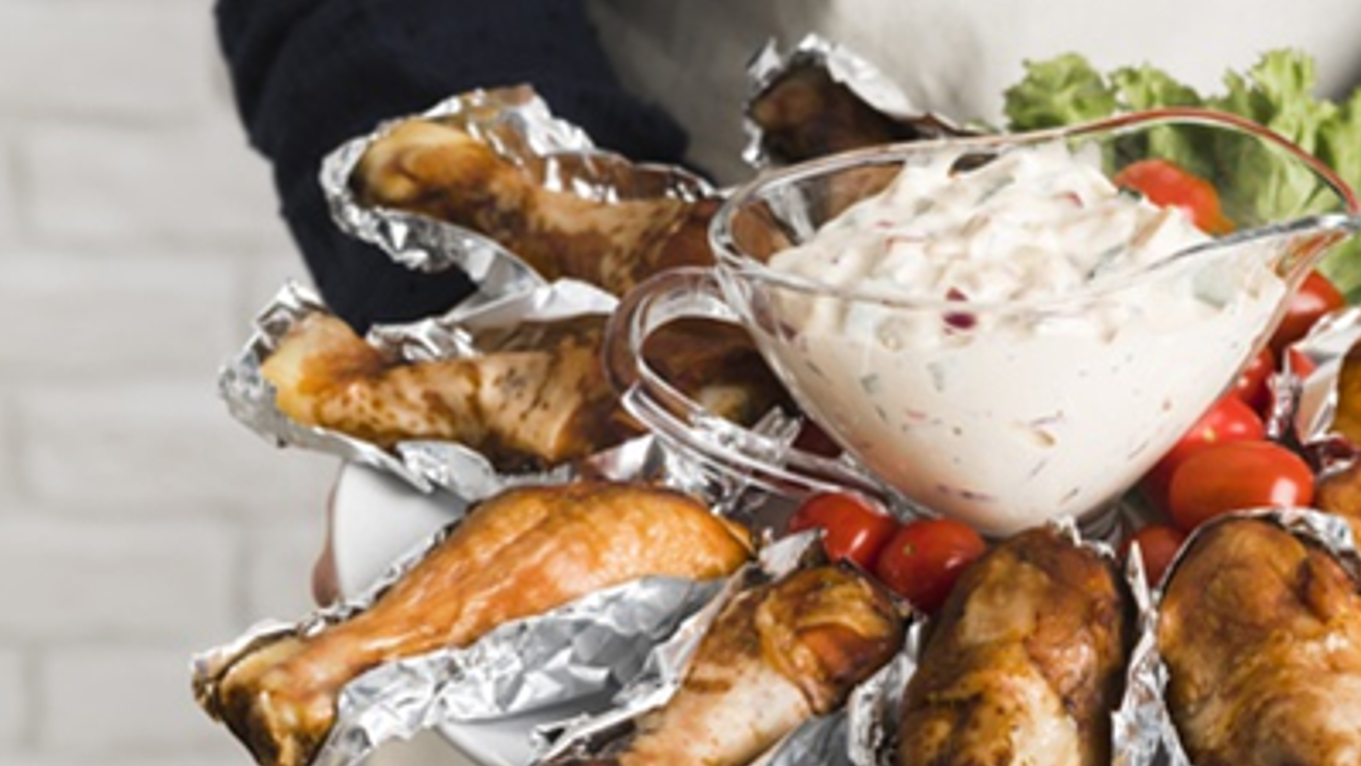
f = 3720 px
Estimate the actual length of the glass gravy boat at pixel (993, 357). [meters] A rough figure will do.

It comes to about 0.17 m.

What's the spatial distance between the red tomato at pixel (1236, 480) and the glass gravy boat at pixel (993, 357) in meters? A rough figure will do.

~0.07 m

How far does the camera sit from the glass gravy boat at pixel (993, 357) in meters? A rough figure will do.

The camera is 0.82 m from the glass gravy boat at pixel (993, 357).

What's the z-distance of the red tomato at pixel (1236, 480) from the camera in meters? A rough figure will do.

0.85 m.

